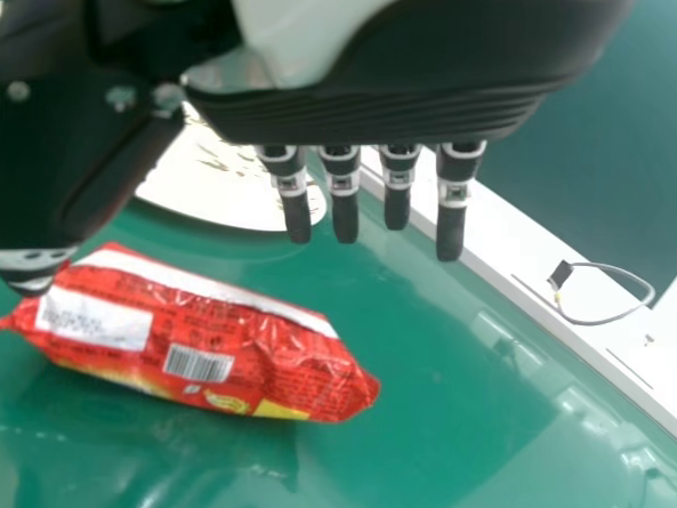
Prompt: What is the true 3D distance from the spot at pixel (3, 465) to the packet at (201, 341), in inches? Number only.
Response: 3.8

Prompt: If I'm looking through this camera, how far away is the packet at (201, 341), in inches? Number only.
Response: 6.3

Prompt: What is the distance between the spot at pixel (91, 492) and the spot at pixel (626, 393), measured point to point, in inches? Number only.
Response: 18.2

